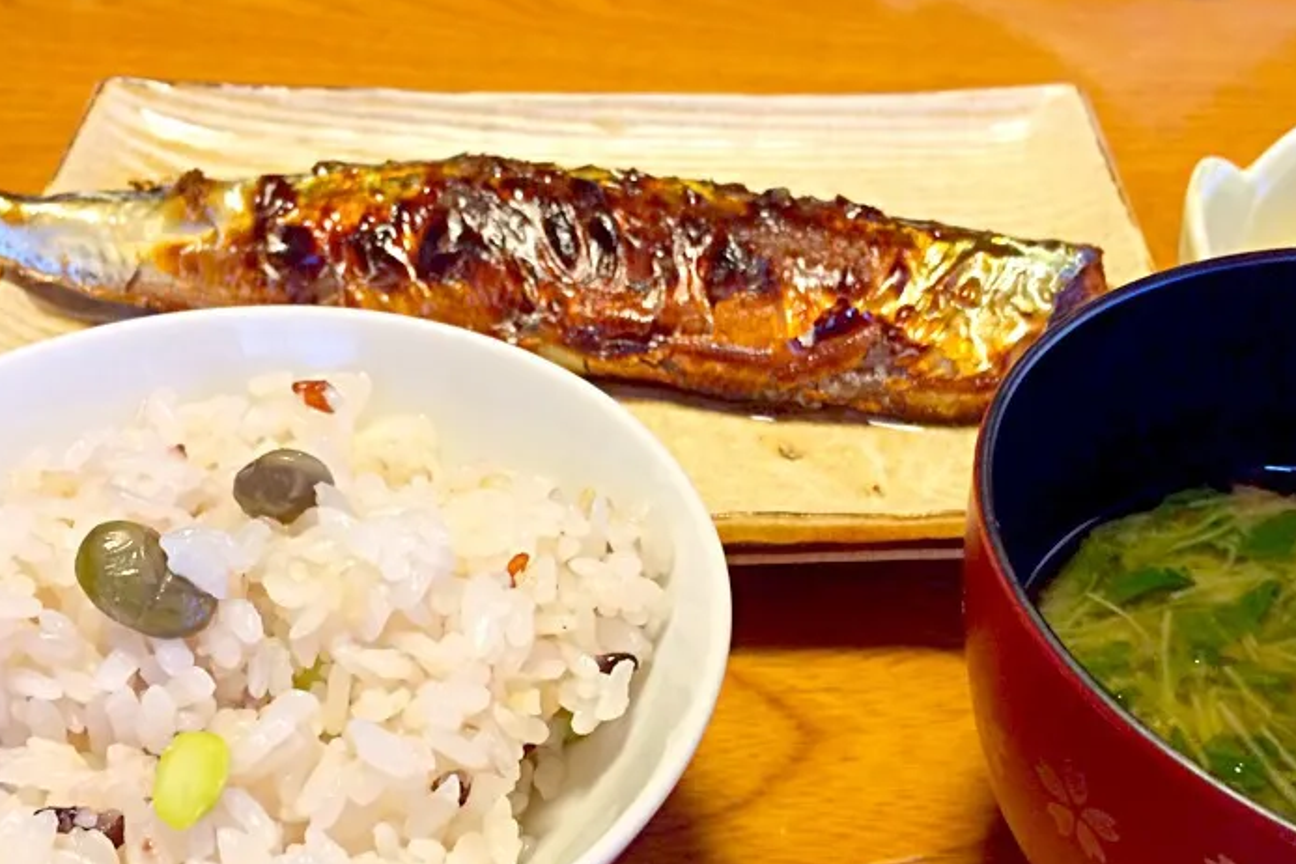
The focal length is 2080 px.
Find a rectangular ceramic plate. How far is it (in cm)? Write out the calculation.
Pixel: (676, 135)
Edges: (70, 153), (1134, 275)
Apparent size = sqrt((1134 - 70)**2 + (275 - 153)**2) = 1071 px
Actual size ~ 20.5 cm
Distance = focal length * actual size / apparent size = 2080 * 20.5 / 1071 = 39.8 cm
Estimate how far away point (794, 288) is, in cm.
35.1
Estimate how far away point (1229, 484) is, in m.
0.287
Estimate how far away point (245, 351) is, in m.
0.296
